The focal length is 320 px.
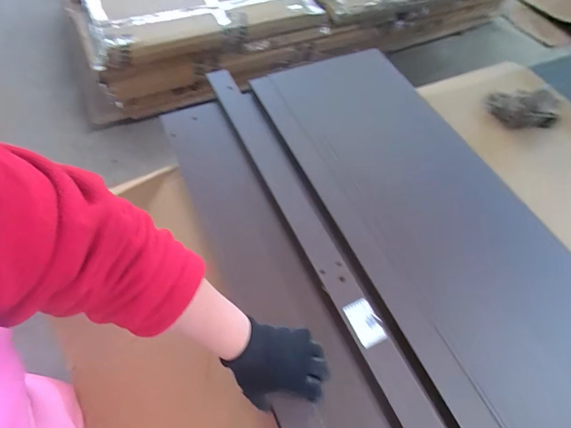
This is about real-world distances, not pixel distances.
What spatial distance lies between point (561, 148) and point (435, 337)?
1.874ft

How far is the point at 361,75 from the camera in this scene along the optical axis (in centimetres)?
84.1

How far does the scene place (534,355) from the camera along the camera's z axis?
0.667 m

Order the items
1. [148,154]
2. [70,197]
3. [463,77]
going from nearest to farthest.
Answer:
[70,197], [463,77], [148,154]

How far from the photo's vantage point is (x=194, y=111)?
2.267 ft

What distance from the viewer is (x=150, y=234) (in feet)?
0.976

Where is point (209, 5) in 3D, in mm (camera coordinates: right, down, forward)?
(-337, -927, 1416)

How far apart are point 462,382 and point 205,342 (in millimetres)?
642

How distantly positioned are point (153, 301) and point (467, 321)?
2.441ft

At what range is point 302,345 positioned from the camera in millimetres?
423

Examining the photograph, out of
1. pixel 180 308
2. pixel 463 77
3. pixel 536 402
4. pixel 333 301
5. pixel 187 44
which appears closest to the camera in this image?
pixel 180 308

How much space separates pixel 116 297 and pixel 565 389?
32.99 inches

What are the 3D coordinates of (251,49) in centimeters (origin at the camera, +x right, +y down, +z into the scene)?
(-16.2, -79.4, 152.9)

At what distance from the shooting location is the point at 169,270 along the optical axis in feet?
0.990

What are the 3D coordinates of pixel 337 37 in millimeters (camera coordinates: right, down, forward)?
(312, -1047, 1865)

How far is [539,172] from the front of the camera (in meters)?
0.809

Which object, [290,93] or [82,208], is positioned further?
[290,93]

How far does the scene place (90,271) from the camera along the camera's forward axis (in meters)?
0.260

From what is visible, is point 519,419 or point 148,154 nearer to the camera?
point 519,419

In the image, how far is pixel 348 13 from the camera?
178.3 cm

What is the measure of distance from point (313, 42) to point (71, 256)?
1.820m

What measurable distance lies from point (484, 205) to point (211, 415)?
2.310 feet

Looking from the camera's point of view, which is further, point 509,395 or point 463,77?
point 463,77
